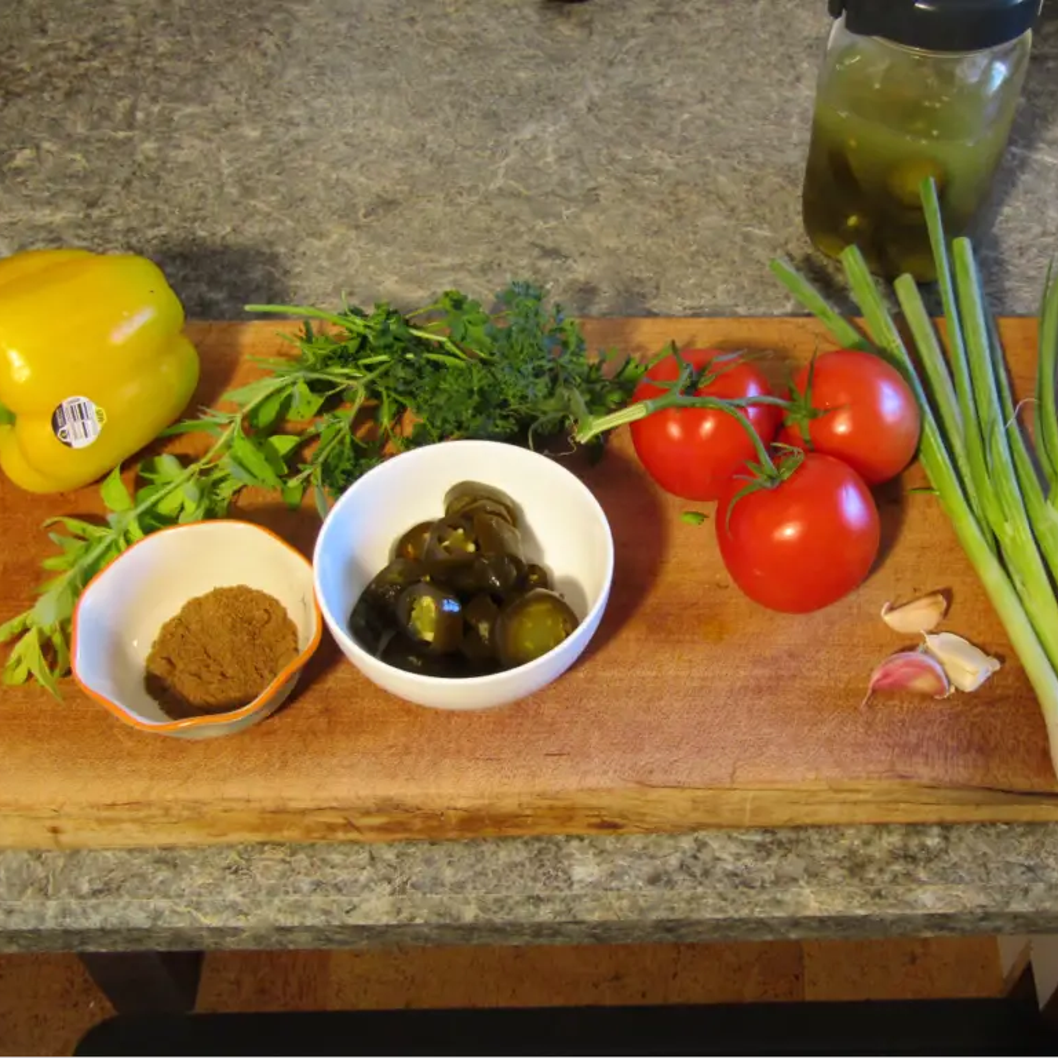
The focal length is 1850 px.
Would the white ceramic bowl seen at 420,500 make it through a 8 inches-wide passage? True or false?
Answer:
true
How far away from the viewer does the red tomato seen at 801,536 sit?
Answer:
Maybe 27.0 inches.
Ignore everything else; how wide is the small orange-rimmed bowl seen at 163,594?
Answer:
Around 3.9 inches, I'd say.
